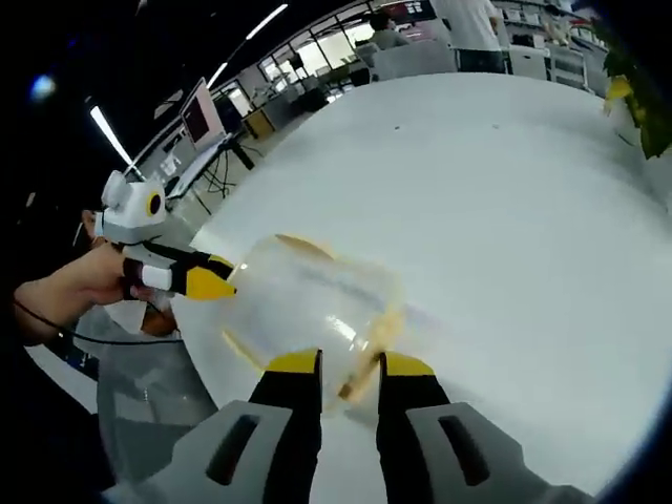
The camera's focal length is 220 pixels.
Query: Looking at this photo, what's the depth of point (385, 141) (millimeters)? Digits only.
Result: 405
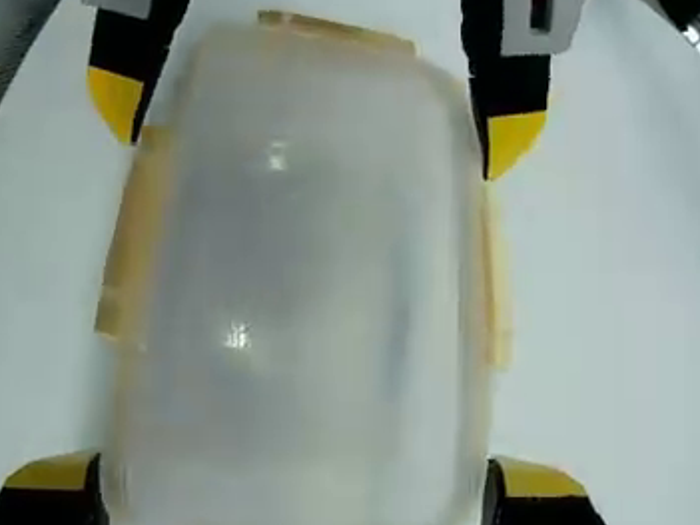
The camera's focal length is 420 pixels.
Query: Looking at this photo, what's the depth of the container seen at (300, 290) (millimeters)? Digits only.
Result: 175
